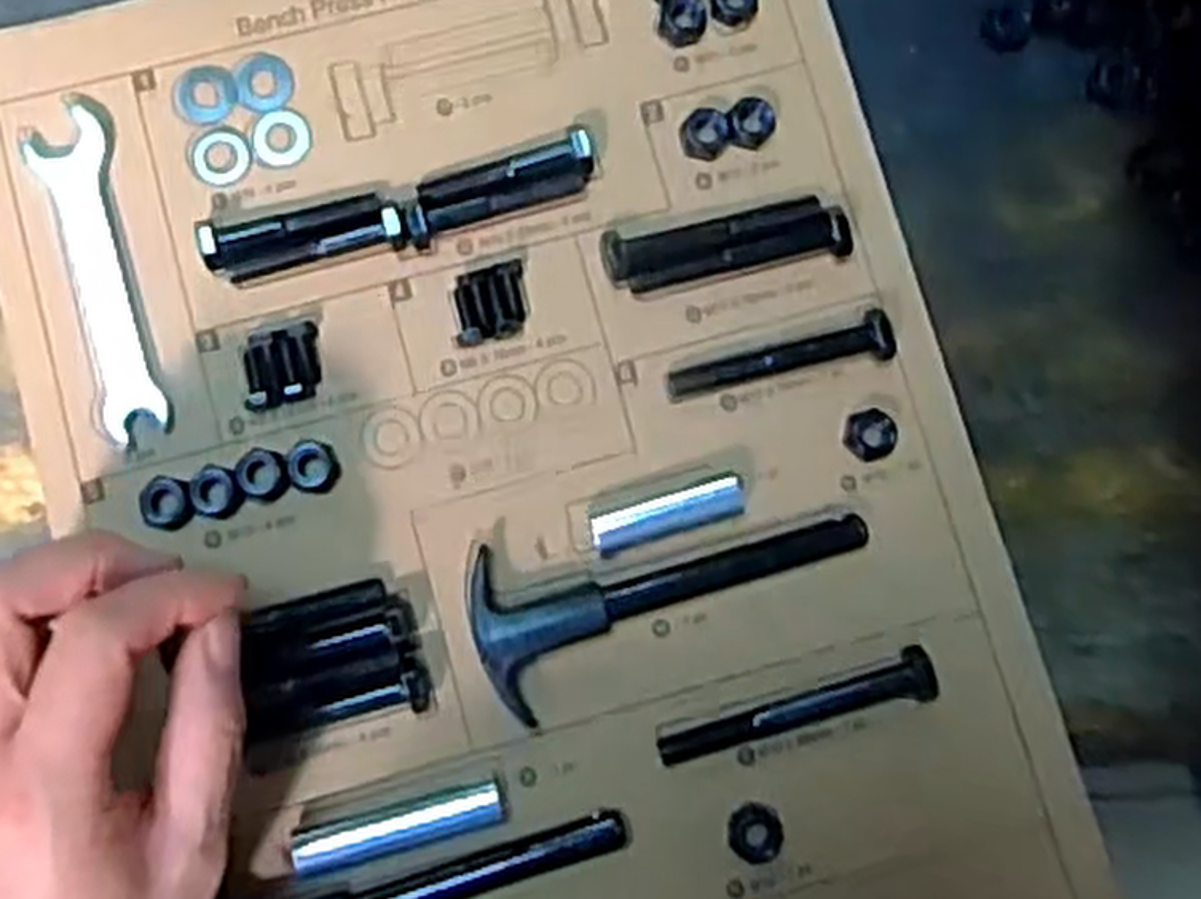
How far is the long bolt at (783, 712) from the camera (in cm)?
40.1
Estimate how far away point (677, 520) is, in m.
0.41
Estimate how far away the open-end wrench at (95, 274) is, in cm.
42.3
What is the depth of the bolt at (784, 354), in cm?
41.7
